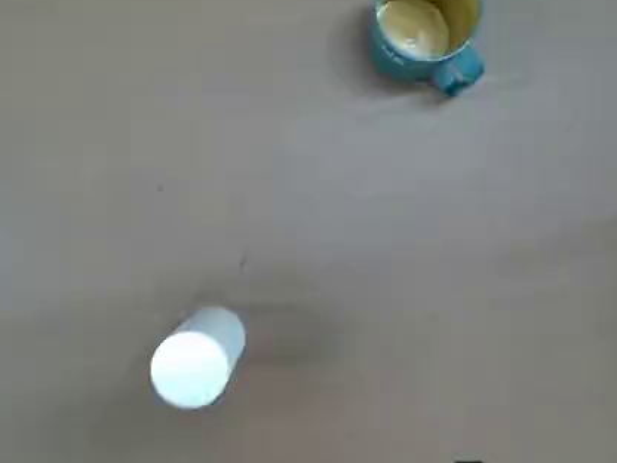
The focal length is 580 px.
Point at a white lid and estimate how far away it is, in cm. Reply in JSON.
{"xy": [190, 370], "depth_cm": 42.4}
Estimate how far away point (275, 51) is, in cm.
51.0
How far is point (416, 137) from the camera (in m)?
0.519
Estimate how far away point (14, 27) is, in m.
0.508
